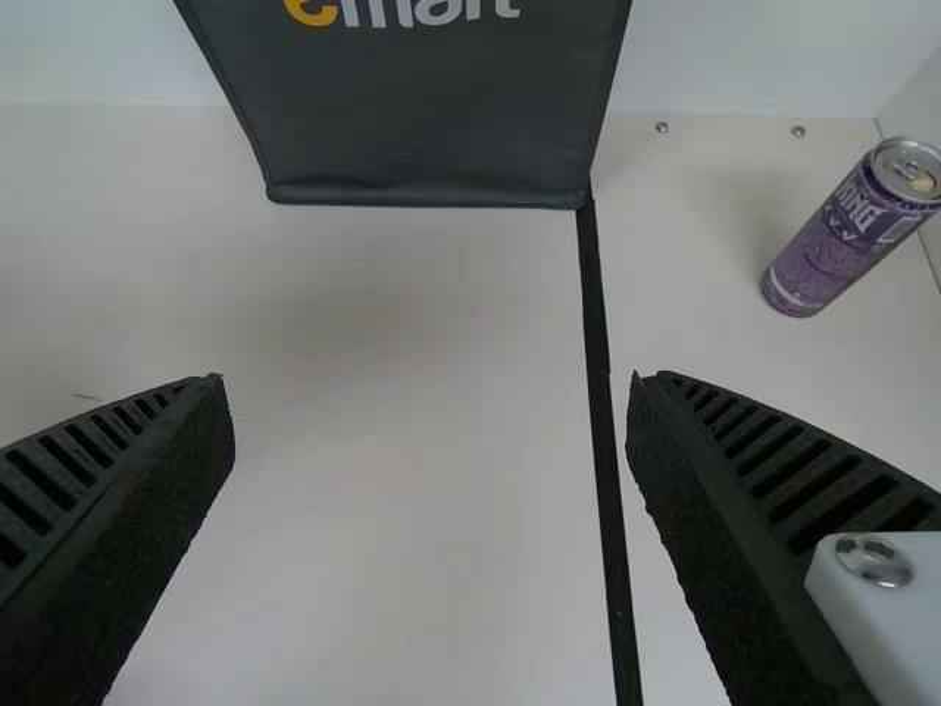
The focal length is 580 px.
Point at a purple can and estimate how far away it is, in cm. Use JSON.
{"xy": [890, 191], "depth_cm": 36.2}
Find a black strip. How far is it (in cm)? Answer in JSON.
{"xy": [622, 602], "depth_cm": 39.7}
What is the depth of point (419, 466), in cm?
43.5
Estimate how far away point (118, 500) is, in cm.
7.6
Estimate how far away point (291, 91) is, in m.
0.427
